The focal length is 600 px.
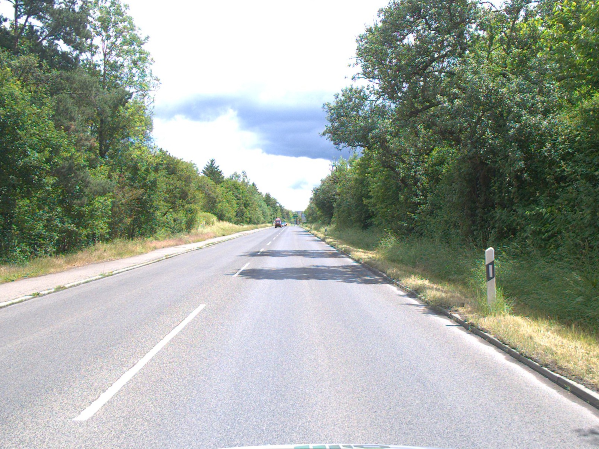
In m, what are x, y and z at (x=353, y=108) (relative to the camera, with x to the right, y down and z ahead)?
(2.78, -5.67, 30.89)

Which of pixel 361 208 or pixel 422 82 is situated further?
pixel 361 208

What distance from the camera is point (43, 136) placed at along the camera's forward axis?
1953 cm

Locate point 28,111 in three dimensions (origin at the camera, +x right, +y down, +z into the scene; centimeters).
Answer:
(-812, -323, 1823)

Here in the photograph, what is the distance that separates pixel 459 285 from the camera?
14399mm

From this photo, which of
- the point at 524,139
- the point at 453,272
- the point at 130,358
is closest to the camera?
the point at 130,358

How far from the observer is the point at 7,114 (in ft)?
59.6

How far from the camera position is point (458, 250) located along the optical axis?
1811 cm

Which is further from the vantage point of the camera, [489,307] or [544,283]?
[544,283]

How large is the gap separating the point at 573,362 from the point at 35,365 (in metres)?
5.75

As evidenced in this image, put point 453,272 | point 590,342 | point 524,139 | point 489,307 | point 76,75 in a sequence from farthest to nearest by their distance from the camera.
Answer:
1. point 76,75
2. point 453,272
3. point 524,139
4. point 489,307
5. point 590,342

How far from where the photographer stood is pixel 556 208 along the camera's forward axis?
15.4 m

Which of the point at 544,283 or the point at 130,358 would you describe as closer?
the point at 130,358

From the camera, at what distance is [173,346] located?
24.6 ft

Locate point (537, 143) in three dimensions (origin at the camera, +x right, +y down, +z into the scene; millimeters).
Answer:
(6227, -2026, 15717)

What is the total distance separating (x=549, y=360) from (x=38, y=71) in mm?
20006

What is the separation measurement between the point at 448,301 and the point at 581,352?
14.4 feet

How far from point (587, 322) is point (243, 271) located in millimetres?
11454

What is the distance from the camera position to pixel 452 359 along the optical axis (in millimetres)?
6847

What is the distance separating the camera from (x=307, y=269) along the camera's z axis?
65.3 feet

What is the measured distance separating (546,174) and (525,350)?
10.4m

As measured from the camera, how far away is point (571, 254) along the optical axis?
41.5ft

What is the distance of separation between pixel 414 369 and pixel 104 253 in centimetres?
2286
